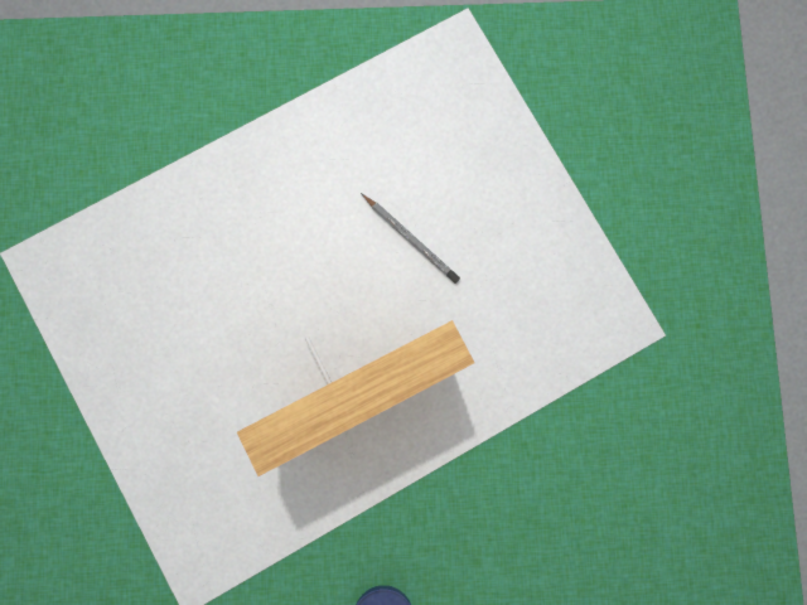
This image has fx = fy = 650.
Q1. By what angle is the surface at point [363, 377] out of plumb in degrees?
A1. Roughly 90 degrees.

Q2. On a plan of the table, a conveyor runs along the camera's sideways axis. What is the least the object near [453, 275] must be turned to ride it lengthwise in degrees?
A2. Roughly 43 degrees.

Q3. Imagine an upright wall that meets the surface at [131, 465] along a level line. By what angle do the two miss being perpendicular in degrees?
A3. Roughly 0 degrees.

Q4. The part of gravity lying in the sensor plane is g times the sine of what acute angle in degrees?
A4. Roughly 6 degrees.

